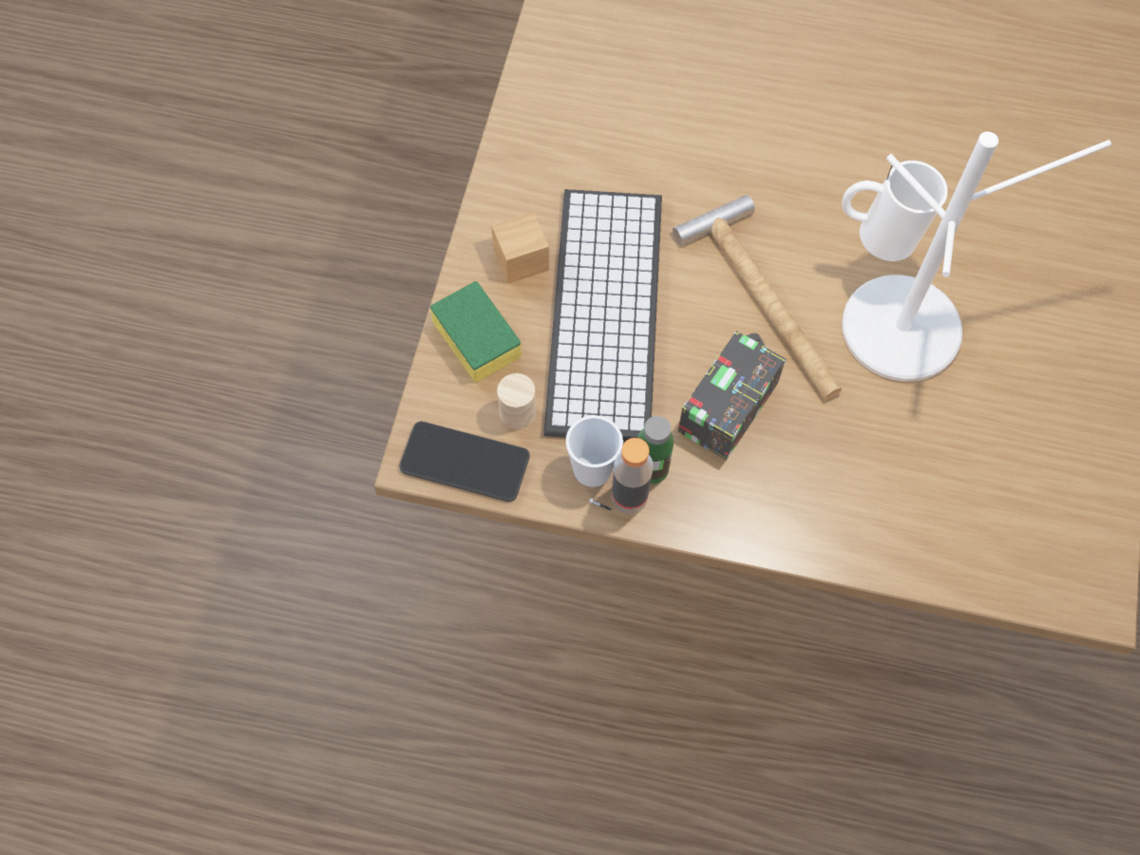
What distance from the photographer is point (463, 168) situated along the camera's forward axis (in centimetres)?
285.9

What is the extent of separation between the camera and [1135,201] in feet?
5.992

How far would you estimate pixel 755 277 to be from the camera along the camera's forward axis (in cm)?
174.1

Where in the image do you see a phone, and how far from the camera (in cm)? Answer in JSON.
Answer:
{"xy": [465, 461], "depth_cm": 164.7}

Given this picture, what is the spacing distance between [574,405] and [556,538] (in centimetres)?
87.0

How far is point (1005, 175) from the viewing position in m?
1.843

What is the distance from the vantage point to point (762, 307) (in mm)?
1737

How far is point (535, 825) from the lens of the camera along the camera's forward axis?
7.514 feet

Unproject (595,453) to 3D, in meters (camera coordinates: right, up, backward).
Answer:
(0.031, -0.032, -1.658)

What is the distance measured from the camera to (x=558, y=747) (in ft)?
7.697

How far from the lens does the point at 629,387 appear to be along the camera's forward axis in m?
1.682

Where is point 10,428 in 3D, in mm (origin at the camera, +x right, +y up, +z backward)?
(-1061, -3, -2594)

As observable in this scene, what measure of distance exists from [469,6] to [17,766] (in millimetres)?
1826

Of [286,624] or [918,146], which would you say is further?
[286,624]

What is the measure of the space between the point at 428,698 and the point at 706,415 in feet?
3.271

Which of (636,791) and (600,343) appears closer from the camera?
(600,343)

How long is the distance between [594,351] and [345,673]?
969mm

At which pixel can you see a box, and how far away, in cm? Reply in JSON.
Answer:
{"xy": [731, 395], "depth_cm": 162.2}
